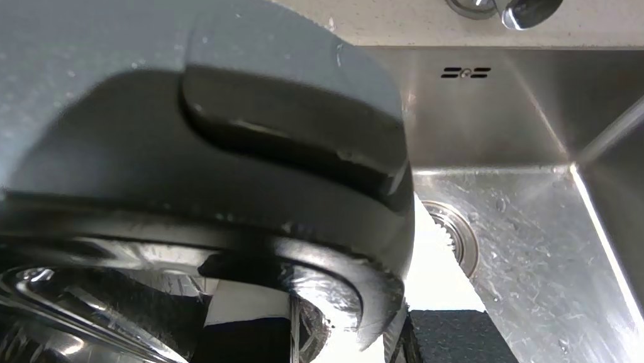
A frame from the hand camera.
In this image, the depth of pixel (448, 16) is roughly 39 cm.
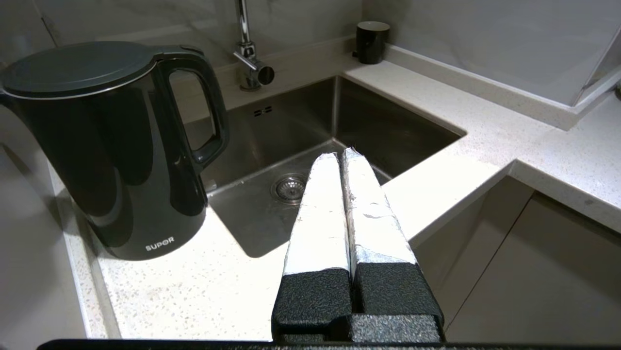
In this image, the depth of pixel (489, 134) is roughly 64 cm.
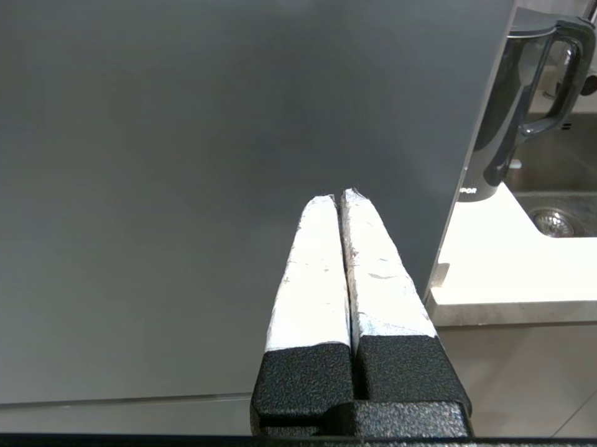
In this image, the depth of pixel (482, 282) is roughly 46 cm.
